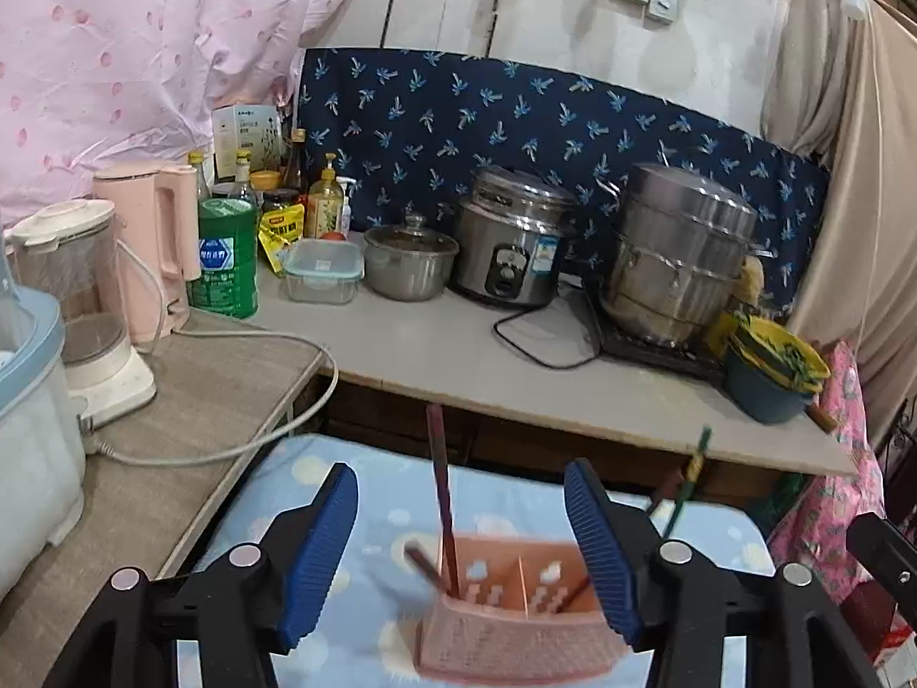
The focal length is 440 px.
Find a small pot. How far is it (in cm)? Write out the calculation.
Location: (411, 262)
Opposite edges: (364, 258), (454, 258)
Size in the image = 454 - 364 = 90 px
Real size ≈ 17.3 cm
Depth = focal length × real size / size in the image = 440 × 17.3 / 90 = 84.6 cm
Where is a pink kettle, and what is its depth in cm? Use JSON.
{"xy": [151, 247], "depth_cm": 46.0}
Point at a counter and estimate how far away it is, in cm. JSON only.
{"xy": [458, 354], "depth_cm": 70.5}
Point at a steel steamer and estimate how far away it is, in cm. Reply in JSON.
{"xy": [679, 262], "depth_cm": 68.8}
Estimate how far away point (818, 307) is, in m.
0.879
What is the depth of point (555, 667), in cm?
28.4
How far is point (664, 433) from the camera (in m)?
0.622
